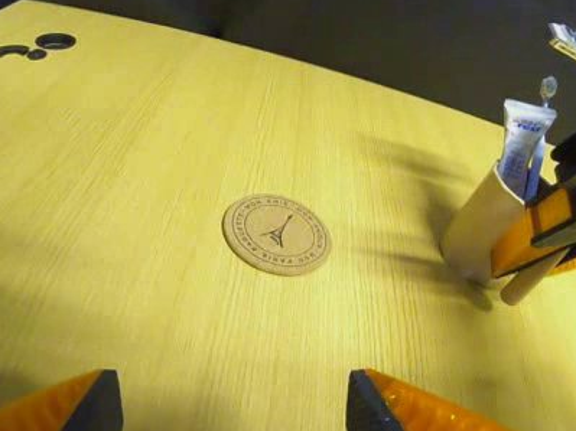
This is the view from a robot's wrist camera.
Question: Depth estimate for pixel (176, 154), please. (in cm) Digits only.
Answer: 41.4

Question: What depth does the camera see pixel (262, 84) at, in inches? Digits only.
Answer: 22.1

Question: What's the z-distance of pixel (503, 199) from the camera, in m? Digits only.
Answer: 0.357

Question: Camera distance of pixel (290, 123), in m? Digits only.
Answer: 0.513

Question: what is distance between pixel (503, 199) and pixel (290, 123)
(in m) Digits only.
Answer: 0.258

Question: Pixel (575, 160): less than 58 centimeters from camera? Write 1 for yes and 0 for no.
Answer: 1

